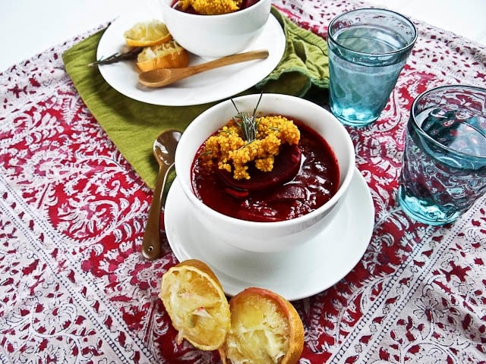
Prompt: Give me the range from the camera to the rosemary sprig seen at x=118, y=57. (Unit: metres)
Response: 0.685m

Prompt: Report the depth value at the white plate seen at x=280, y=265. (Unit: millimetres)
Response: 528mm

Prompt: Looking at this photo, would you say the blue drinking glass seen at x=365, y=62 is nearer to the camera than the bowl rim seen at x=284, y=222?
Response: no

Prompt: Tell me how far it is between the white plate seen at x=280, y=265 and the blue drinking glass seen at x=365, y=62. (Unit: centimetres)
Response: 20.2cm

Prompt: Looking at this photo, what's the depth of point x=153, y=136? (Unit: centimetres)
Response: 64.0cm

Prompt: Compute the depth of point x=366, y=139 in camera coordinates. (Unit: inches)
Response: 25.1in

